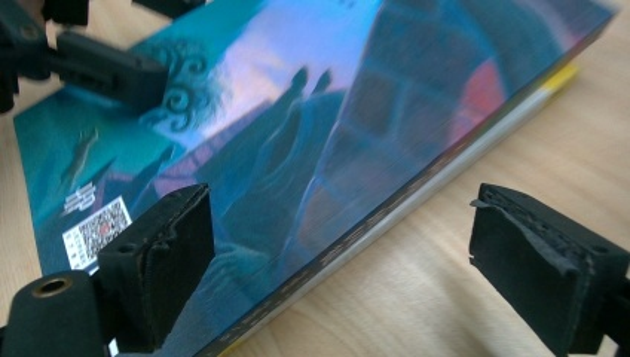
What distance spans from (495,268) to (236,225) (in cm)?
8.0

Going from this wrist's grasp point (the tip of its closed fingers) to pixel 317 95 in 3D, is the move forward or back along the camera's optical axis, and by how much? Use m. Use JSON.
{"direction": "forward", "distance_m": 0.024}

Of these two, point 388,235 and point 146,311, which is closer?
point 146,311

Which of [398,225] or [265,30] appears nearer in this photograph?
[398,225]

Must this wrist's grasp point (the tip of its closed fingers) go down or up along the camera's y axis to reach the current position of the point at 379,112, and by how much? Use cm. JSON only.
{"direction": "up", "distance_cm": 3.2}

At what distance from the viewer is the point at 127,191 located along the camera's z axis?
0.424 feet

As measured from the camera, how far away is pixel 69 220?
127mm

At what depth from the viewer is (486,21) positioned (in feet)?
0.456

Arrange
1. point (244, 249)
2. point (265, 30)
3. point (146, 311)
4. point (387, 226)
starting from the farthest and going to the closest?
point (265, 30) > point (387, 226) > point (244, 249) > point (146, 311)

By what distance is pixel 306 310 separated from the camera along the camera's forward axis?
125 millimetres

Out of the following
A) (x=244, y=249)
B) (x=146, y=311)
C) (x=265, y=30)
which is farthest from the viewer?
(x=265, y=30)

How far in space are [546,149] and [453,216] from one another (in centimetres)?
5.2

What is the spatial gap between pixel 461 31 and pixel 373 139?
6.6 cm

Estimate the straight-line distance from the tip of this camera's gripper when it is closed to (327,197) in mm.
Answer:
4

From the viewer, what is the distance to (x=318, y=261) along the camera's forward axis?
109 mm

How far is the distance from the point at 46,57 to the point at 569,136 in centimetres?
21.9

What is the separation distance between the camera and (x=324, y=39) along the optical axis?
15.3cm

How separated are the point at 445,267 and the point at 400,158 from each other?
0.153 ft

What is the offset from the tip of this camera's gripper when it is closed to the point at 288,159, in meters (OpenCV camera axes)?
(-0.018, -0.013, 0.011)

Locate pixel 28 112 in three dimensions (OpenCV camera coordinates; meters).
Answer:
(-0.147, -0.034, 0.166)

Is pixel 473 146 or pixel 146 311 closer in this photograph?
pixel 146 311

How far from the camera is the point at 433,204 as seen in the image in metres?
0.137

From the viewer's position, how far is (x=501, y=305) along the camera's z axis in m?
0.114

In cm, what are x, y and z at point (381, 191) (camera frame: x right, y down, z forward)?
(2.3, 0.4, 11.0)

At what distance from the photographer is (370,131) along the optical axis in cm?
12.2

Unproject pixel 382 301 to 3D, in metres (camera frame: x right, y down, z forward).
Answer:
(0.026, 0.047, 0.122)

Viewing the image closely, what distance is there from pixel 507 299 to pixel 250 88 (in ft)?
0.406
